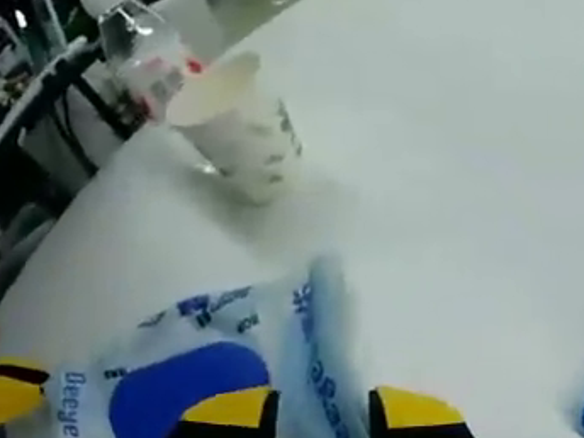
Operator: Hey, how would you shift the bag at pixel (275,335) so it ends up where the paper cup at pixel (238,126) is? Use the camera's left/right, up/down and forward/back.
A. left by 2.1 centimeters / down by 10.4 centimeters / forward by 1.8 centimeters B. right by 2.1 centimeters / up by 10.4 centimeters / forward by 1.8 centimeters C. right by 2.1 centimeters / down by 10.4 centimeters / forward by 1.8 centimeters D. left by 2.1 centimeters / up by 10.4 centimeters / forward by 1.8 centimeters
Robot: D. left by 2.1 centimeters / up by 10.4 centimeters / forward by 1.8 centimeters
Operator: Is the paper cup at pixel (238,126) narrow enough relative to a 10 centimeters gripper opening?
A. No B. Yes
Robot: B. Yes
